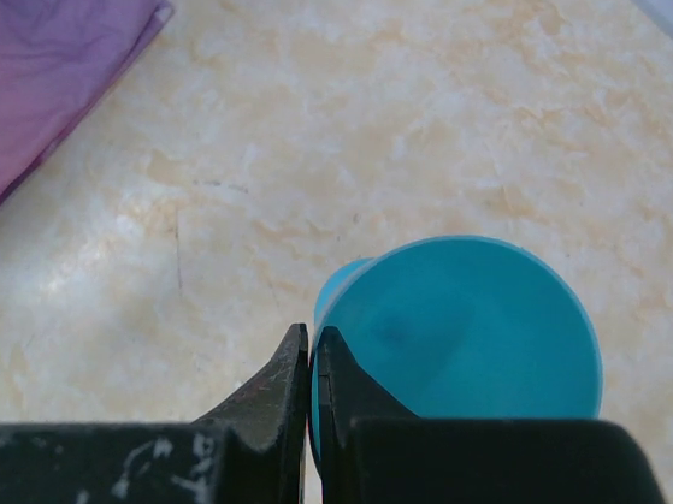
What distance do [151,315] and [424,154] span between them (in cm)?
28.1

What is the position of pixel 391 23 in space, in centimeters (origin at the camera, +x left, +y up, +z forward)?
(-5.3, 21.9, 45.9)

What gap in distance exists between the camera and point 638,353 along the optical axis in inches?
16.62

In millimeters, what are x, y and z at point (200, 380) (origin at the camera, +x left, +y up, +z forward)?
(114, -108, 388)

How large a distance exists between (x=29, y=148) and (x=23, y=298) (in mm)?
127

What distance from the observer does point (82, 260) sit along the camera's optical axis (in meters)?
0.40

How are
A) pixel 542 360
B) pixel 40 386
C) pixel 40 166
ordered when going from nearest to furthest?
pixel 542 360 → pixel 40 386 → pixel 40 166

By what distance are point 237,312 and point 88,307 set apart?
0.13 meters

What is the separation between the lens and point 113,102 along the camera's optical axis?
0.42 metres

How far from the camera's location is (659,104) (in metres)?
0.47

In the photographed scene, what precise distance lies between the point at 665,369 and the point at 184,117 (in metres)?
0.49

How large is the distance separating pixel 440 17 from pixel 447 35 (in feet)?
0.07

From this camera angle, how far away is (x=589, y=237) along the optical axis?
0.44 metres

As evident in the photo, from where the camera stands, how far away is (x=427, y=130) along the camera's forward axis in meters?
0.44

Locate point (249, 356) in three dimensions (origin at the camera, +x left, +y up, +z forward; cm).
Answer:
(7.3, -8.9, 39.5)

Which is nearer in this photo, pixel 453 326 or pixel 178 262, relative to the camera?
pixel 453 326

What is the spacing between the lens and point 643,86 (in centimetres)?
46.9

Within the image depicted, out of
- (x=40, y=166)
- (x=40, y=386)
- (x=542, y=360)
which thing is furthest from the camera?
(x=40, y=166)

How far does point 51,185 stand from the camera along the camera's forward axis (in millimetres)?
406

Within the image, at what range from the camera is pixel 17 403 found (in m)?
0.37

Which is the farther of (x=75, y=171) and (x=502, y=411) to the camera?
(x=75, y=171)

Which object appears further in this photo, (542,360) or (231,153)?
(231,153)

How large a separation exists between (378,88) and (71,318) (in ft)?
1.11
